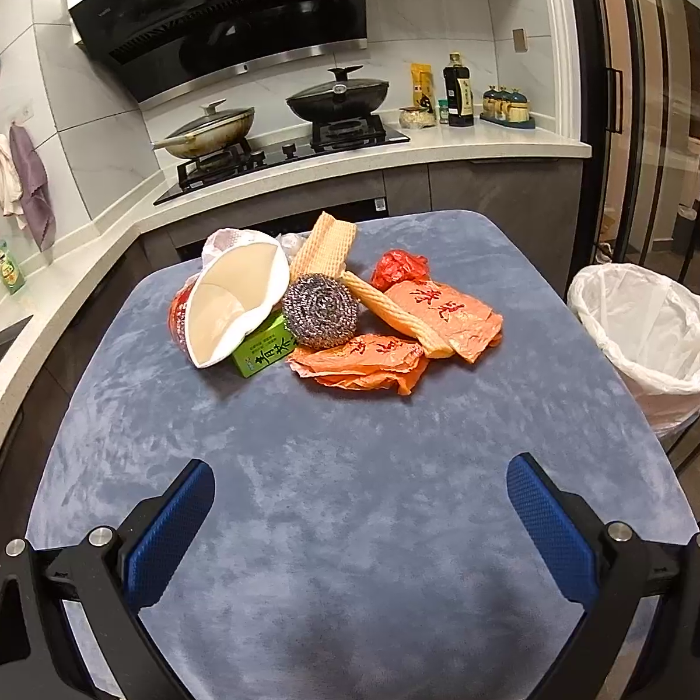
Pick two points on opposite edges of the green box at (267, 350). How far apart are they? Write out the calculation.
Actual size ≈ 4.3 cm
Edge pixels: (251, 332), (277, 361)
Apparent size = √((277 - 251)² + (361 - 332)²) = 39 px
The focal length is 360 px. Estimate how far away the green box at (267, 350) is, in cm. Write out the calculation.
Depth = focal length · actual size / apparent size = 360 · 4.3 / 39 = 39.7 cm
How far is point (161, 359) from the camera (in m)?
0.429
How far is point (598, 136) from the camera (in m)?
0.764
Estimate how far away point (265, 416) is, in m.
0.337
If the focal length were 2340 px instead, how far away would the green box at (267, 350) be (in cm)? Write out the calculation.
Depth = focal length · actual size / apparent size = 2340 · 4.3 / 39 = 258.0 cm
